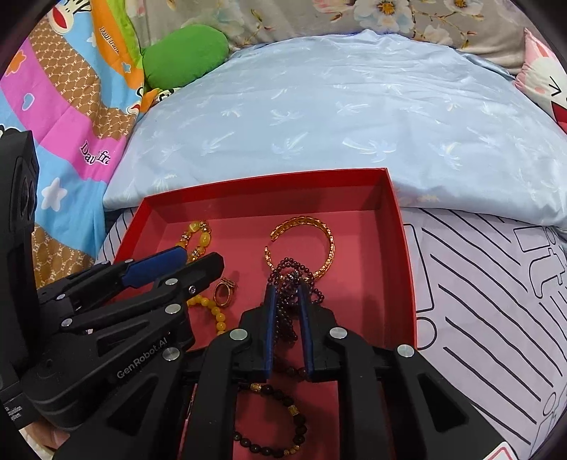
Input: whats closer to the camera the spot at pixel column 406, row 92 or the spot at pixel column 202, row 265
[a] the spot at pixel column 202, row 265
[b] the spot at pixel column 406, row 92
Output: [a]
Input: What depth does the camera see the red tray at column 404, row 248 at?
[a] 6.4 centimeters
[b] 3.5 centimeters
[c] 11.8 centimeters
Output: [c]
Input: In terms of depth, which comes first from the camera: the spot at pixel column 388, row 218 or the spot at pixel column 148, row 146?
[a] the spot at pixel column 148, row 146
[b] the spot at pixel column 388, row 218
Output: [b]
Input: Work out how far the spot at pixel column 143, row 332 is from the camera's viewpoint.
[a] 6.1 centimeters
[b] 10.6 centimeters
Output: [a]
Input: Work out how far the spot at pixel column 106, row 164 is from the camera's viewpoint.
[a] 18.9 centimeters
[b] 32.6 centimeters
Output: [b]
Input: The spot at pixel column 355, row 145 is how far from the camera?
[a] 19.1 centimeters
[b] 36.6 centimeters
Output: [a]
